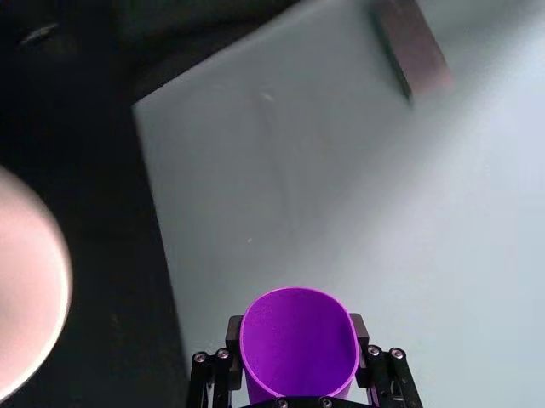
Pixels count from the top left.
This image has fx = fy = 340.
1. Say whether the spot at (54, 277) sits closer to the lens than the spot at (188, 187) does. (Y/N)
Y
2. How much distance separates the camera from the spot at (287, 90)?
~79 cm
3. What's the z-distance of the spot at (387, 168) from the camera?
~71 cm
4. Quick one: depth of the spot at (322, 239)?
~72 cm
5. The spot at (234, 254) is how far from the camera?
~76 cm
